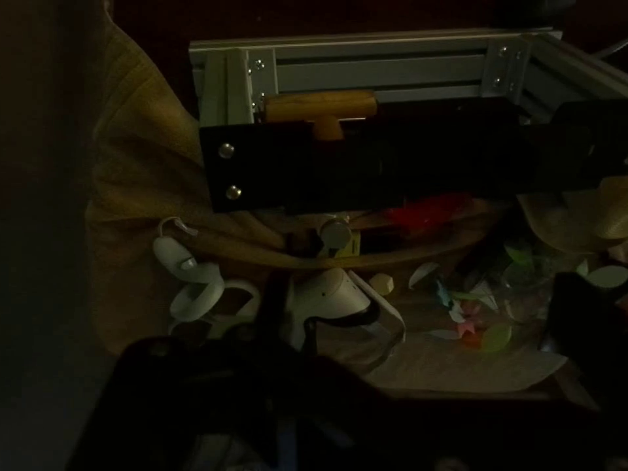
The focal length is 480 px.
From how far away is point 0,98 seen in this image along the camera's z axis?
1340mm

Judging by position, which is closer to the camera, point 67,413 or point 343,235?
point 343,235

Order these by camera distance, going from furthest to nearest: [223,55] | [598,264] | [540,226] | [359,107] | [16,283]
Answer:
[16,283] → [598,264] → [540,226] → [223,55] → [359,107]

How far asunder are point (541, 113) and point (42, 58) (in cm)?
125.9

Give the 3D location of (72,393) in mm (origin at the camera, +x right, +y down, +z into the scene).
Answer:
(-999, 655, 2016)

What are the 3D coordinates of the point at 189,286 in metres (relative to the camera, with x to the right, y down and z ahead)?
(-0.202, 0.084, 0.786)

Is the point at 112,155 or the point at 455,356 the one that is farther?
the point at 455,356

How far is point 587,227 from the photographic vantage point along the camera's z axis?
755mm

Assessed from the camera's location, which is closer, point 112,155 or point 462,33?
point 462,33

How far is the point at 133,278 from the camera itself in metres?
0.785

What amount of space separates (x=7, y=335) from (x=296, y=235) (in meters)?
1.551

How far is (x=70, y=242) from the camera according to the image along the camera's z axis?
161.8 cm

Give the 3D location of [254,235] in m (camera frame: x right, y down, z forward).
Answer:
(-0.094, 0.000, 0.759)

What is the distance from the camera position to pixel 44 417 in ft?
6.823

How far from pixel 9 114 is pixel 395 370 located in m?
1.249

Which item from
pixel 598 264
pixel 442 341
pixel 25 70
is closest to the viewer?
pixel 598 264

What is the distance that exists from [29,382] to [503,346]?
1.844m

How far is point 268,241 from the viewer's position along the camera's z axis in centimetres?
77.0

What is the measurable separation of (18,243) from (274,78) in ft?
4.538

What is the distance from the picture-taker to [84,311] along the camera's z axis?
1.785 meters

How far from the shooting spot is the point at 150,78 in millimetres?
602

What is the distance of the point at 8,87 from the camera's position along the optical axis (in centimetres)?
132.6

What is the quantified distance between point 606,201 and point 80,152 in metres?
1.364
